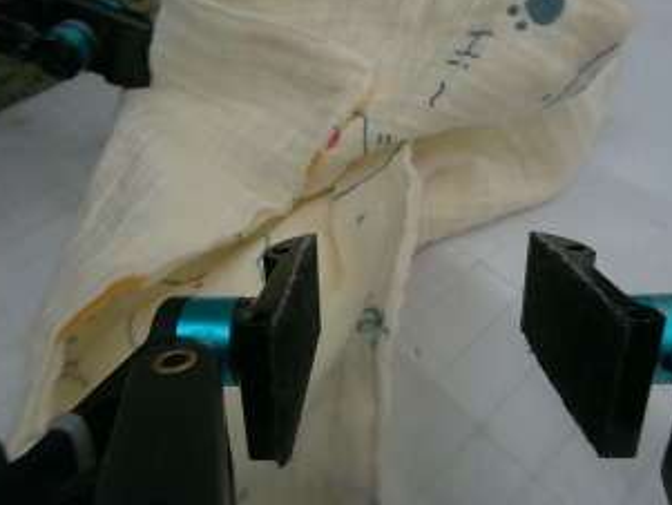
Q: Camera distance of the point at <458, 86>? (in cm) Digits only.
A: 15.2
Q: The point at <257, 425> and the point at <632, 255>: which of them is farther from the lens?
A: point at <632, 255>
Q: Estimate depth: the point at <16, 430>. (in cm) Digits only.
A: 14.4
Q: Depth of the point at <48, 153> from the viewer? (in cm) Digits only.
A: 25.7
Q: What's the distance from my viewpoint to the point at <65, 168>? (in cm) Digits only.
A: 24.6
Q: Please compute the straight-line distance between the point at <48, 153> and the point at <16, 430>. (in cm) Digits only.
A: 16.1
